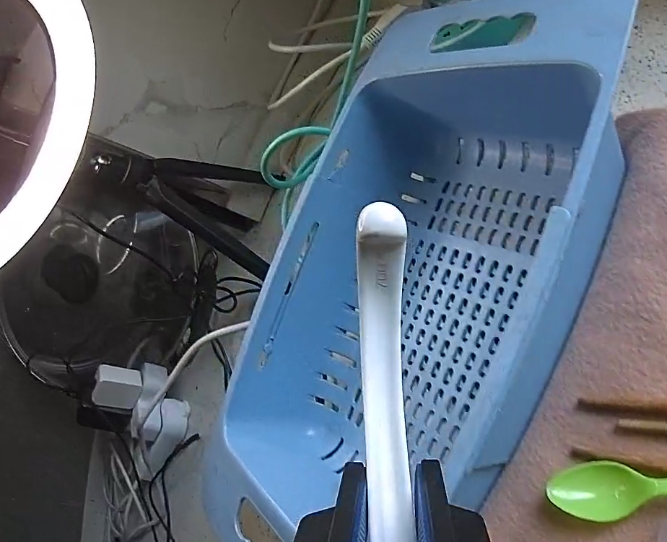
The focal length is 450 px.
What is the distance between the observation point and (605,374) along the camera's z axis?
156 millimetres

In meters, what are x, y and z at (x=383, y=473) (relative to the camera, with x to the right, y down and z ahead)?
(0.012, 0.051, 0.105)

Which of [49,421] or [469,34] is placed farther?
[49,421]

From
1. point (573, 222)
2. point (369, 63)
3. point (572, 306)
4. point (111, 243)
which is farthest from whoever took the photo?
point (111, 243)

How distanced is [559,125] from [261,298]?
20.4 cm

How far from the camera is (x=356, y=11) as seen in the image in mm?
450

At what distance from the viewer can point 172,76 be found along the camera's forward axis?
1.302 feet

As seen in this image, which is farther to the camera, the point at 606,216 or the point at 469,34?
the point at 469,34

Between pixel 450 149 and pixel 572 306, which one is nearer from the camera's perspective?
pixel 572 306

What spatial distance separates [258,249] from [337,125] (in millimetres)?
215

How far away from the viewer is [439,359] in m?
0.253

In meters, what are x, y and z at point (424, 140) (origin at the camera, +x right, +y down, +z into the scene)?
(0.061, -0.095, 0.304)

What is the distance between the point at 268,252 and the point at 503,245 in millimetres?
263

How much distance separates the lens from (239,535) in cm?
23.5

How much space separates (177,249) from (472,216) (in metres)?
0.410

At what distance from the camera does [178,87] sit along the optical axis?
404 millimetres

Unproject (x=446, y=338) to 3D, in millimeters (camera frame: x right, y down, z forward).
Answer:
(66, 39, 254)

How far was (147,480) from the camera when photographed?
1.605ft

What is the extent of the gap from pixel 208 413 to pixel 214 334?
13.8cm

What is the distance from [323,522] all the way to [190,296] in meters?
0.469

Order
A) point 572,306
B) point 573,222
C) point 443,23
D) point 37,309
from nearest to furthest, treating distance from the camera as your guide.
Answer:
1. point 573,222
2. point 572,306
3. point 443,23
4. point 37,309

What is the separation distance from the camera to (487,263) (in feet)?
0.817

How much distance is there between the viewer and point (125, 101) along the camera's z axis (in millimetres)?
376
